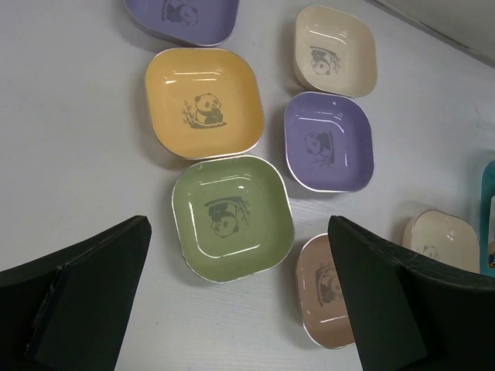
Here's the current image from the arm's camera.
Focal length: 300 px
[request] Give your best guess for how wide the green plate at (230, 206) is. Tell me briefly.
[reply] About 143 millimetres across.
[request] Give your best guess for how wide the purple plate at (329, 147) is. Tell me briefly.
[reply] About 131 millimetres across.
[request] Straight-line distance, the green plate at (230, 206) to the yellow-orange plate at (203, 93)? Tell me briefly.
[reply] Around 156 millimetres.
